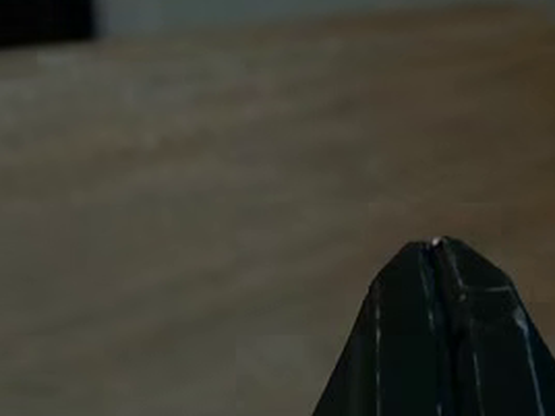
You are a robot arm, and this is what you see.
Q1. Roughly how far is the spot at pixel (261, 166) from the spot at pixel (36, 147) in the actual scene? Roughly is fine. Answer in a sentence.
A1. The direct distance between the spot at pixel (261, 166) and the spot at pixel (36, 147) works out to 13 centimetres.

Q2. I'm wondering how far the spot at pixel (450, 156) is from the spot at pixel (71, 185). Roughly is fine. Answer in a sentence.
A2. Going straight from the spot at pixel (71, 185) to the spot at pixel (450, 156) covers 21 centimetres.

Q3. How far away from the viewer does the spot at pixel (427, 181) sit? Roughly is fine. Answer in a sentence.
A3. The spot at pixel (427, 181) has a depth from the camera of 46 centimetres.

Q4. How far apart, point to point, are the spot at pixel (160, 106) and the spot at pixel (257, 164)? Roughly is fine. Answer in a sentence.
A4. From the spot at pixel (160, 106) to the spot at pixel (257, 164) it is 12 centimetres.

